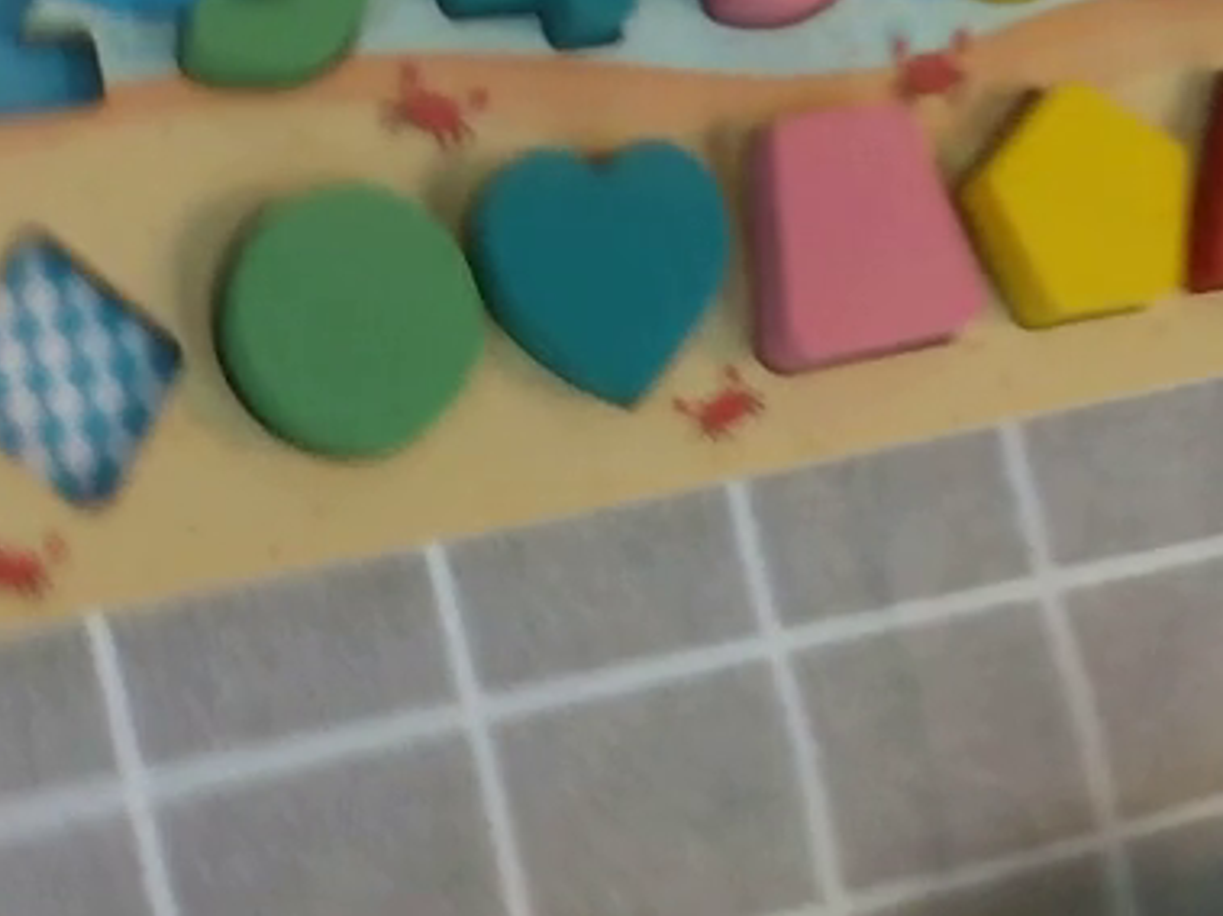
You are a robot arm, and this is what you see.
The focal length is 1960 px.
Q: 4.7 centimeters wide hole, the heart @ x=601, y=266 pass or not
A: Yes
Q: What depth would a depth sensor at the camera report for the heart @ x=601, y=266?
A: 26.5 centimeters
